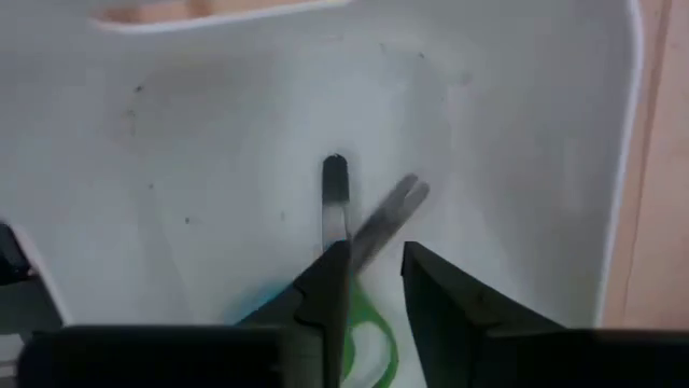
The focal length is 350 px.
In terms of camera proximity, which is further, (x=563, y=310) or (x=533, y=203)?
(x=563, y=310)

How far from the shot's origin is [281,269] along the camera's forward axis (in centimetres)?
16.0

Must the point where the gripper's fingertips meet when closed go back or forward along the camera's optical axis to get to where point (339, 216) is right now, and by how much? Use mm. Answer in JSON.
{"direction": "forward", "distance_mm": 43}

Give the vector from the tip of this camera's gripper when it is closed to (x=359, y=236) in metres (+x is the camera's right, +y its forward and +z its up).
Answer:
(-0.004, 0.047, 0.000)

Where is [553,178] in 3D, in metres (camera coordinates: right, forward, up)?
(0.091, 0.151, 0.007)

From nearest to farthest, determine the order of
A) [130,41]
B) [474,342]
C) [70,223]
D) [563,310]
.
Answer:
[474,342]
[130,41]
[70,223]
[563,310]

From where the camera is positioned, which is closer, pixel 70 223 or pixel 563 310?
pixel 70 223

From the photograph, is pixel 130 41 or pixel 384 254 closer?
pixel 130 41

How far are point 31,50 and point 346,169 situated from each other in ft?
0.409

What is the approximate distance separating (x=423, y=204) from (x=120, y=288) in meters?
0.144

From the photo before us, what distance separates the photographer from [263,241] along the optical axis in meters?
0.155

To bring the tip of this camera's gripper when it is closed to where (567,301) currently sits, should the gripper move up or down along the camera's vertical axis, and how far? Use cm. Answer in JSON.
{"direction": "down", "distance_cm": 3.4}

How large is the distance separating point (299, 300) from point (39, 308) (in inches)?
6.34

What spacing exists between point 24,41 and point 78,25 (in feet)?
0.069

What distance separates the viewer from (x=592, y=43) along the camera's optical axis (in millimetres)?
133

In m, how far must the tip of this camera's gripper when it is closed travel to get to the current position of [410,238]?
0.051

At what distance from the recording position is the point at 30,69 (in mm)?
130

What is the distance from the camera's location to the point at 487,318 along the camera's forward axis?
6.0 centimetres

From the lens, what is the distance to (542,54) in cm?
13.4

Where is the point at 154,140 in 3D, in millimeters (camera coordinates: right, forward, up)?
(-76, 139, 22)

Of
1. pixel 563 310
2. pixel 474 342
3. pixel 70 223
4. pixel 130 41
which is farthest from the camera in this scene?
pixel 563 310

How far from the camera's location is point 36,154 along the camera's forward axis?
0.459 ft

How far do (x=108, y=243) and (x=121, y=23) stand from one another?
0.091m

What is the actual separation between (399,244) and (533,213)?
0.061 m

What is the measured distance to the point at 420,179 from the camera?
0.485ft

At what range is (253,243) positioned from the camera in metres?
0.155

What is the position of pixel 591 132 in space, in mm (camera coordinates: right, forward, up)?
(103, 144, 26)
